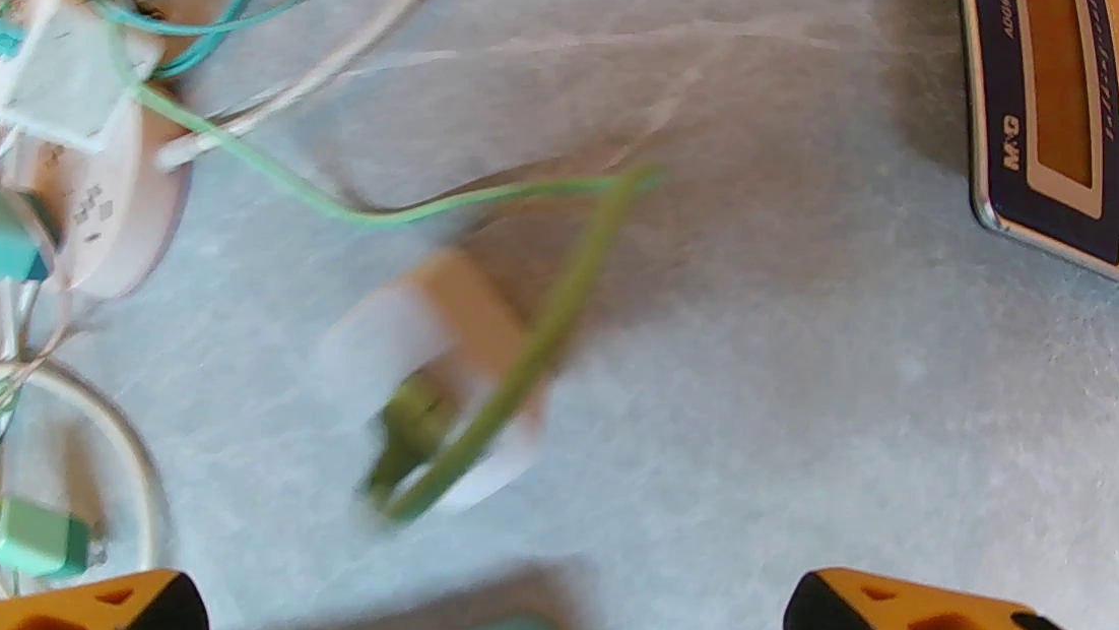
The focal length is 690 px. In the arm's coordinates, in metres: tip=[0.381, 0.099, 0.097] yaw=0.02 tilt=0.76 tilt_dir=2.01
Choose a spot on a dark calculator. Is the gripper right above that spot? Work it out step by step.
Dark calculator: at (1030, 40)
Going straight down, the gripper lands at: (613, 506)
Gap right in the picture ≈ 0.120 m
Gap up in the picture ≈ 0.103 m
Picture right, in the arm's axes = (cos(yaw), sin(yaw)) = (cos(0.02), sin(0.02)) = (1.000, 0.020)
Picture up, in the arm's axes = (-sin(yaw), cos(yaw)) = (-0.020, 1.000)
Move = gap right × picture right + gap up × picture up = 0.120 × (1.000, 0.020) + 0.103 × (-0.020, 1.000) = (0.118, 0.105) m
Goal = tip + move = (0.381, 0.099) + (0.118, 0.105) = (0.499, 0.204) m
Length of the move = √(0.118² + 0.105²) = 0.158 m
Lined up (within 0.02 m)? 0.158 ≥ 0.02, so no
